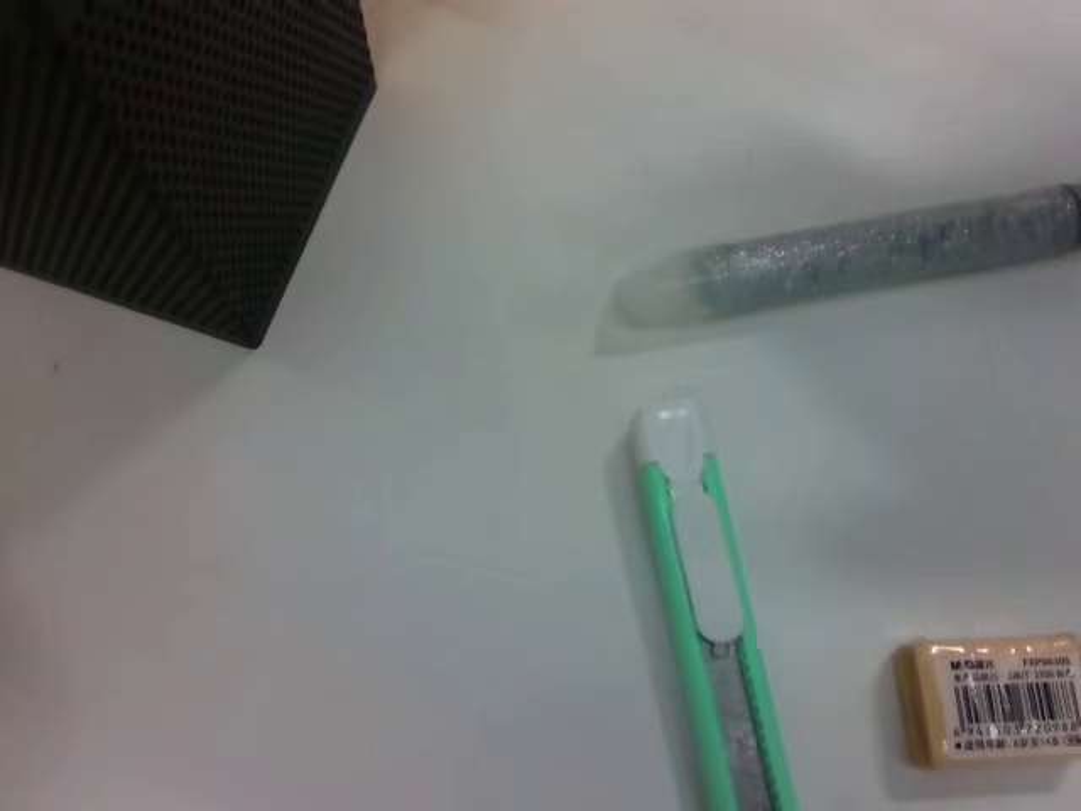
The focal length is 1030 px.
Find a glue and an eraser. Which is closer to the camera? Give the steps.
Glue: pixel (862, 261), depth ~ 21.3 cm
Eraser: pixel (994, 695), depth ~ 19.0 cm
Comparison: 19.0 < 21.3
Closer: eraser
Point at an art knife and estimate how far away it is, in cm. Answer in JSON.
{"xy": [710, 609], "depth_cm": 20.0}
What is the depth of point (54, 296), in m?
0.220
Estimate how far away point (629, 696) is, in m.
0.196
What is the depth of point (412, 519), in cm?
20.6
